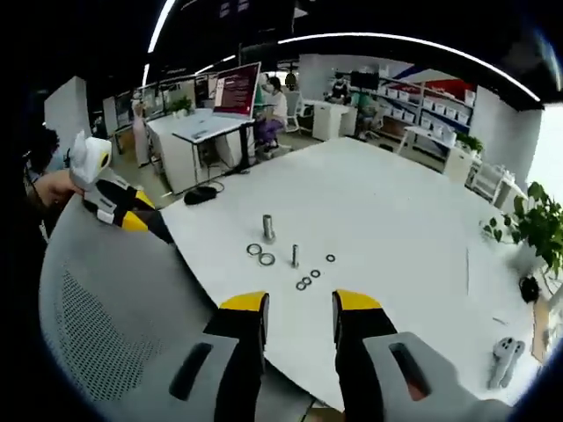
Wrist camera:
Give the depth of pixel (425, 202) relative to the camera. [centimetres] 57.6 centimetres
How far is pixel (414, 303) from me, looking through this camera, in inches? 11.2 inches
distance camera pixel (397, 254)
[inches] 15.4 inches
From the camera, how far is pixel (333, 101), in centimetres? 427.9 centimetres
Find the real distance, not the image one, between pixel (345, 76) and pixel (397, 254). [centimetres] 604.6 centimetres
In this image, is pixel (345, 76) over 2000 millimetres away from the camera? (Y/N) Y
